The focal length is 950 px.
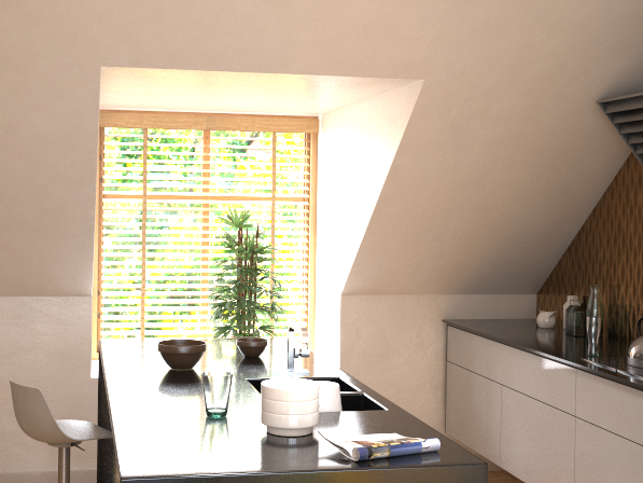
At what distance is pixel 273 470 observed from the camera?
8.32 feet

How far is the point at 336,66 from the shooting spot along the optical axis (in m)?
4.21

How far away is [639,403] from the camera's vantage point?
390 centimetres

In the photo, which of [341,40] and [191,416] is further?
[341,40]

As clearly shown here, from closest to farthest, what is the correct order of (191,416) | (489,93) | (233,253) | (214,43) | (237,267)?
1. (191,416)
2. (214,43)
3. (489,93)
4. (237,267)
5. (233,253)

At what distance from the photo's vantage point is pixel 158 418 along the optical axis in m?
3.09

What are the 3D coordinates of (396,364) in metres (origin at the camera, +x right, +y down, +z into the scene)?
(0.45, 0.74, 5.81)

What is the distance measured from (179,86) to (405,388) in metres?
2.34

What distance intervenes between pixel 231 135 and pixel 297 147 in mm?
442

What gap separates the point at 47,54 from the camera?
12.8ft

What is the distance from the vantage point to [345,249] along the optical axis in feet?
18.4

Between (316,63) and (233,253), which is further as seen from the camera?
(233,253)

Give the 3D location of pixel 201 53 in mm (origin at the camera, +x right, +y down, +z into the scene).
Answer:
(-510, -802, 4022)

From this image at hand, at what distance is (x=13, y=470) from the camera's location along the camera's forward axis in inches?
208

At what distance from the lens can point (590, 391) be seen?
14.0 feet

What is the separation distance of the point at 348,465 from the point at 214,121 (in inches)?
147

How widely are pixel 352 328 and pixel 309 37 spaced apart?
2.20 metres

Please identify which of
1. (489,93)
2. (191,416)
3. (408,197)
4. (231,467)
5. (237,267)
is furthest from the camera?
(237,267)

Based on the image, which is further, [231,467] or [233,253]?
[233,253]

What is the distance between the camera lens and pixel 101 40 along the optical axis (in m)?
3.88

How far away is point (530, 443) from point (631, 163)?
152cm

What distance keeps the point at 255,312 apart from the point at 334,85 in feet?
6.00

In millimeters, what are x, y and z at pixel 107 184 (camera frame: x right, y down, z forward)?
(-1339, -353, 5882)
